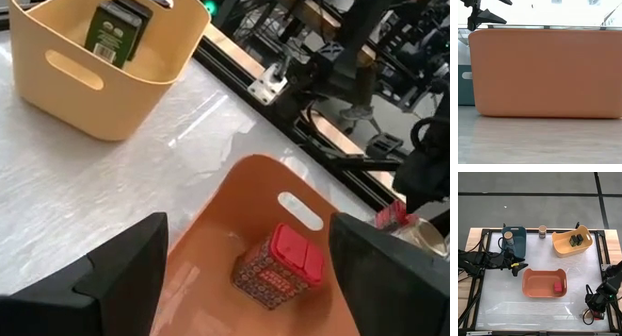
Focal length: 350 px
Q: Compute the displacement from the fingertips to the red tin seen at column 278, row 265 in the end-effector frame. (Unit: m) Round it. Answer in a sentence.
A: 0.05 metres right, 0.15 metres down and 0.20 metres forward to get there.
